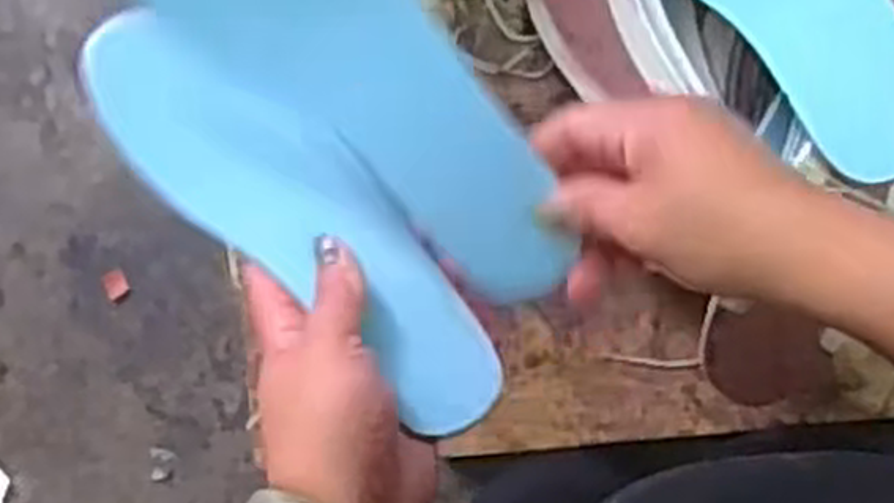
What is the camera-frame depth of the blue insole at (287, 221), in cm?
52.5
